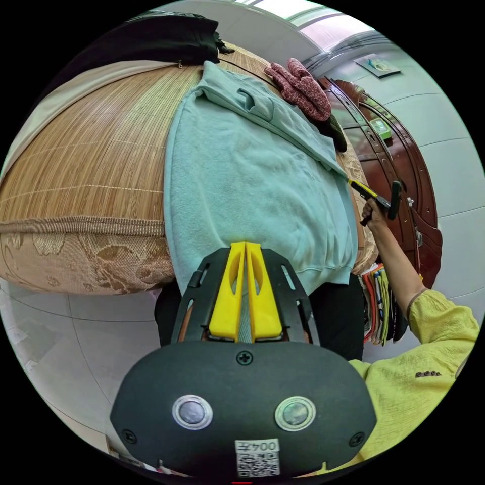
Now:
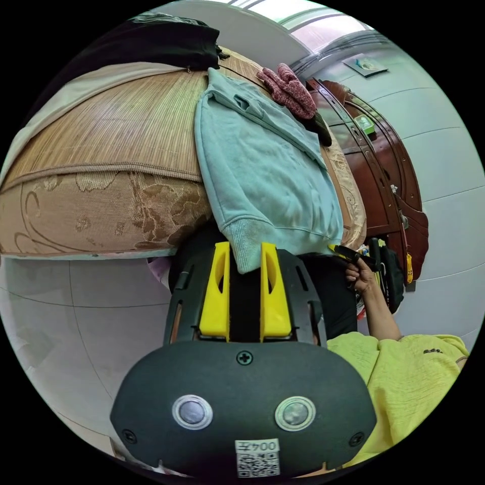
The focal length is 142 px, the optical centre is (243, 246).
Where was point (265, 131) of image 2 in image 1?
[274, 137]
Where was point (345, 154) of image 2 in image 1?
[360, 161]
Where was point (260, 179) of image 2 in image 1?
[261, 214]
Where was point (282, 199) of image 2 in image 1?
[289, 238]
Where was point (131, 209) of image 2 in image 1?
[91, 275]
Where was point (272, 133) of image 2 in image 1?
[282, 139]
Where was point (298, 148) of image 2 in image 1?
[312, 158]
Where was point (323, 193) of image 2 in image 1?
[338, 214]
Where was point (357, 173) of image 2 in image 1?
[373, 183]
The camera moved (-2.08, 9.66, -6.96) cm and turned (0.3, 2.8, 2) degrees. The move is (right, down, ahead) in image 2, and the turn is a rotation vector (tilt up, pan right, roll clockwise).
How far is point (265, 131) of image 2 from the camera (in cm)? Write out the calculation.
Match in image 1: (274, 137)
Lens distortion: too large to triangulate
Depth by eye ~ 37.6 cm
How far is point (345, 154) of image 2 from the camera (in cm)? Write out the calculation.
Match in image 1: (360, 161)
Lens distortion: too large to triangulate
Depth by eye ~ 86.0 cm
